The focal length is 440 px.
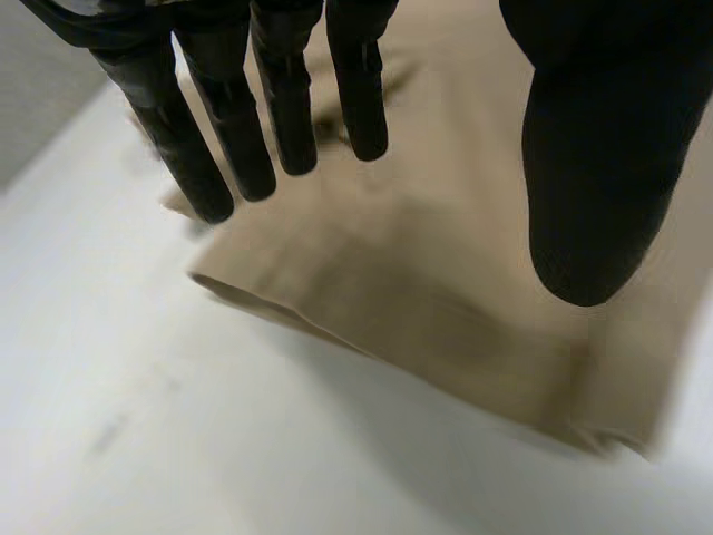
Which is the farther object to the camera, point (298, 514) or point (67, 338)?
point (67, 338)

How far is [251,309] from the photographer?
251 millimetres

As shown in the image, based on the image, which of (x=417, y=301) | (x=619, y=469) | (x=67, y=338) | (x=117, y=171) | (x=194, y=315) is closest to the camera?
(x=619, y=469)

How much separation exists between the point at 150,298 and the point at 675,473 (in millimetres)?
301

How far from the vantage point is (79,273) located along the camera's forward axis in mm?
377

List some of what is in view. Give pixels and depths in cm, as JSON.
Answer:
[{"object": "tan cloth", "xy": [423, 301], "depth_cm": 20.0}]

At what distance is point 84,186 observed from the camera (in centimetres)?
48.7

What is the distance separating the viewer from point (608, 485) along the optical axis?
14.1 cm

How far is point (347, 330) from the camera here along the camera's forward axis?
0.673ft

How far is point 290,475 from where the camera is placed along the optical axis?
7.35 inches

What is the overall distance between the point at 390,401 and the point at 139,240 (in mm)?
272

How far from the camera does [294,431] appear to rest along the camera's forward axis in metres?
0.20

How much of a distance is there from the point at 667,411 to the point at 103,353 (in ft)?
1.04

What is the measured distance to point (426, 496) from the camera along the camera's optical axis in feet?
0.52

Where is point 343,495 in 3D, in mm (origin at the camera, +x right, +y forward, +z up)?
(-6, 172, -89)

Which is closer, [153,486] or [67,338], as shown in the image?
[153,486]

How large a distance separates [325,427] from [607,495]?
0.354 feet

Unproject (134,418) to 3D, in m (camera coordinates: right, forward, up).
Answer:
(-0.127, 0.248, -0.084)
